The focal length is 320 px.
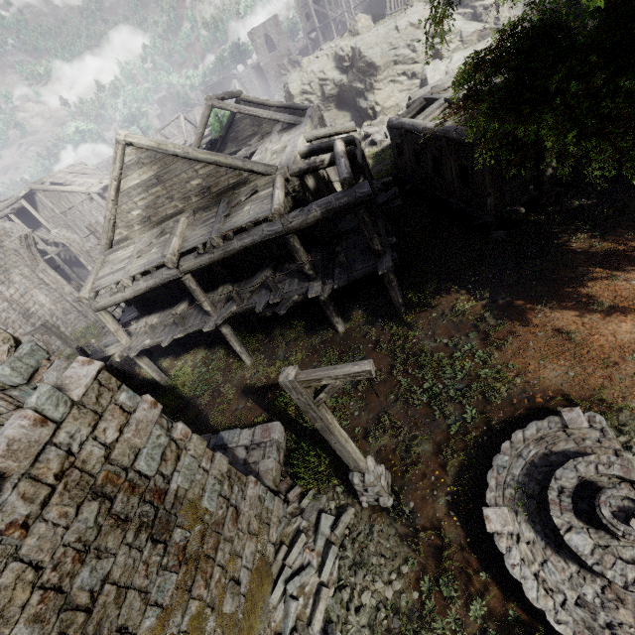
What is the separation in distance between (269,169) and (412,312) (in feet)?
23.5

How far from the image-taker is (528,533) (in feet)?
19.2

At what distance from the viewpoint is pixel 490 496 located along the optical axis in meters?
6.38

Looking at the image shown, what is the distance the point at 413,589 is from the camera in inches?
251

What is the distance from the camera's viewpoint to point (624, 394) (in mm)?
6969

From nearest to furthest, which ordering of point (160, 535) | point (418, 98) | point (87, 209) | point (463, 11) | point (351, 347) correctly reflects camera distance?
point (160, 535), point (351, 347), point (418, 98), point (463, 11), point (87, 209)

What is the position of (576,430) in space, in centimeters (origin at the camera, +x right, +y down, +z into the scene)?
(547, 237, 669)

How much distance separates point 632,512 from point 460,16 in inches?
1299

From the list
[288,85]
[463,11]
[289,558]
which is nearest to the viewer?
[289,558]

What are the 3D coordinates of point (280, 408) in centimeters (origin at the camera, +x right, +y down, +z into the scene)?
(-129, 315, 1101)

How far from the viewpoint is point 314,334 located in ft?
43.1

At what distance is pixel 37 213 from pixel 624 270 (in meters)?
42.9

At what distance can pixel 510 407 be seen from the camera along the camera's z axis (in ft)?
25.7

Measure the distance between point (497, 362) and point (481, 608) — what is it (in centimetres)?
542

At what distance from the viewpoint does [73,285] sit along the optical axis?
39.3 m

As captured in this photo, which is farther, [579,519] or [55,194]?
[55,194]

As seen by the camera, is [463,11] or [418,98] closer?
[418,98]

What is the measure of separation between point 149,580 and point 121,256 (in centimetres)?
1194

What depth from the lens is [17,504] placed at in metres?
3.55

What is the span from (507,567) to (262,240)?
9.85 meters

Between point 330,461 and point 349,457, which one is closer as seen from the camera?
point 349,457

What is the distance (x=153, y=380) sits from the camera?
16.0 m

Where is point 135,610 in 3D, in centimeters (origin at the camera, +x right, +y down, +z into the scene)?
(-250, 403, 436)
